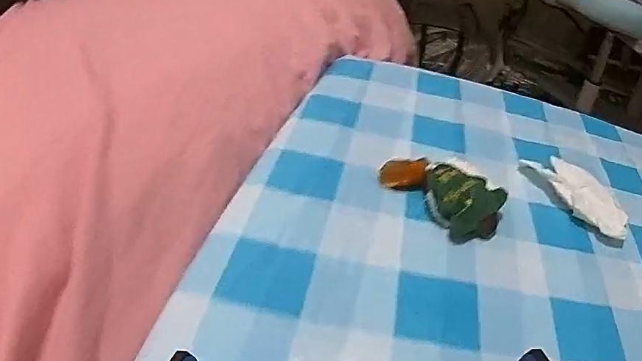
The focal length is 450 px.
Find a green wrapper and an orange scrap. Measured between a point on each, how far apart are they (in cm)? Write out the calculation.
Green wrapper: pixel (464, 200), depth ≈ 32.7 cm
Orange scrap: pixel (402, 172), depth ≈ 35.9 cm
Difference across the image ≈ 4.9 cm
Depth difference = 35.9 − 32.7 = 3.2 cm
Distance = √(difference across the image² + depth difference²) = √(4.9² + 3.2²) = 5.9 cm
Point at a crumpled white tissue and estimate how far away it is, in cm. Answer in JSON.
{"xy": [583, 192], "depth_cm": 38.6}
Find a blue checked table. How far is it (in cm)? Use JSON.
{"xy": [433, 345], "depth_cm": 25.7}
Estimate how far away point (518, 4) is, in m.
1.51
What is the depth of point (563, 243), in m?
0.34
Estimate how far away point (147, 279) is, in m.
0.26
